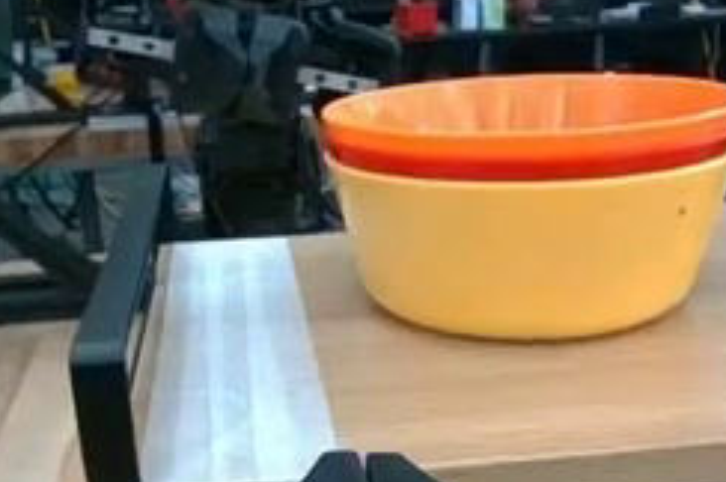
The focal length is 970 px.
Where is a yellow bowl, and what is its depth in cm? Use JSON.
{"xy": [537, 212], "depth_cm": 24.1}
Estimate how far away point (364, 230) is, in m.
0.276
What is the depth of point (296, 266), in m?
0.347
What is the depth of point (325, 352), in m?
0.268
